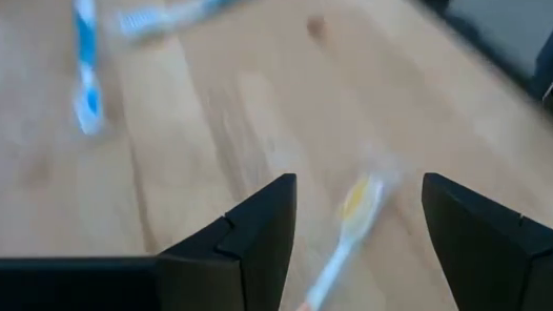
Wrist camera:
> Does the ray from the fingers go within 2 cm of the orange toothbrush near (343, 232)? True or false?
False
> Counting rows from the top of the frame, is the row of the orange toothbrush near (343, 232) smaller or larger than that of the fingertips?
Larger
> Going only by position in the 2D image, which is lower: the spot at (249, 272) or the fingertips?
The spot at (249, 272)
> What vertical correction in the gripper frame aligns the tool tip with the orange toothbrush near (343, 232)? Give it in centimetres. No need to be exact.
Down by 5 cm
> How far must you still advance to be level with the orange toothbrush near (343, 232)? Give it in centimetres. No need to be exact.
4 cm
